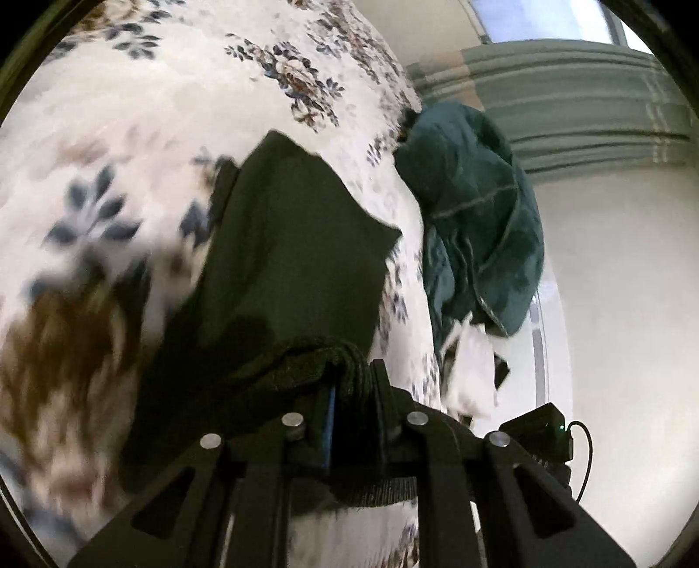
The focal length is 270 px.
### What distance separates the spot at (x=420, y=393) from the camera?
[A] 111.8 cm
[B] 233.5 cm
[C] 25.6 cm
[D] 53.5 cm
D

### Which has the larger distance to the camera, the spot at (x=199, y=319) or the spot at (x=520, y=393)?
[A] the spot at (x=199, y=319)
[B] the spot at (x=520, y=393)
B

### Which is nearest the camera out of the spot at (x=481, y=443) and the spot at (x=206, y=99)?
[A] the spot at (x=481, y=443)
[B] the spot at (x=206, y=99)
A

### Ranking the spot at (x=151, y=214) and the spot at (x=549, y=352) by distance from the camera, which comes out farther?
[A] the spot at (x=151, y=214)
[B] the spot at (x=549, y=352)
B

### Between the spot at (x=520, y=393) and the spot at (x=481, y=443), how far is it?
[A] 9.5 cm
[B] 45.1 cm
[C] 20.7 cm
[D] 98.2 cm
D

